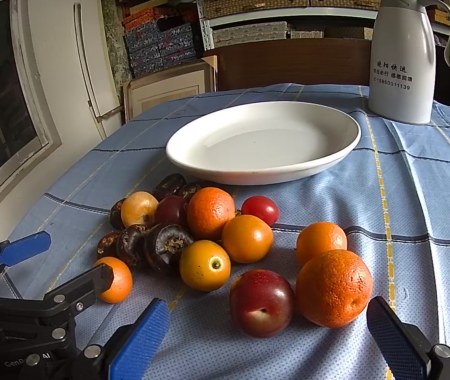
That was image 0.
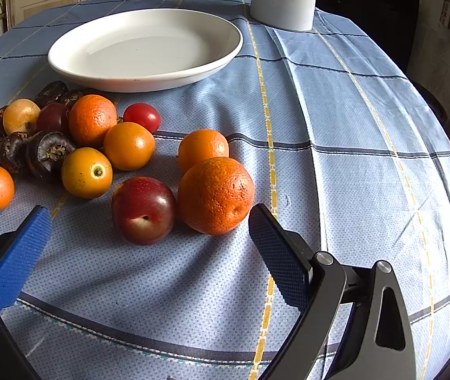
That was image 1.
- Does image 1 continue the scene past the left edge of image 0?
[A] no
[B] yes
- [A] no
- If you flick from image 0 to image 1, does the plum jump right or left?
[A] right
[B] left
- [B] left
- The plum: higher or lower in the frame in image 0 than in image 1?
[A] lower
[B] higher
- [A] lower
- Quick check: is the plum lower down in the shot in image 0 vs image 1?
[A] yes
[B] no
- [A] yes
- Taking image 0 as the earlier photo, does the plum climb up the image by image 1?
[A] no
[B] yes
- [B] yes
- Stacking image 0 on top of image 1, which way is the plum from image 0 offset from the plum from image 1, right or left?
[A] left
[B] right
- [B] right
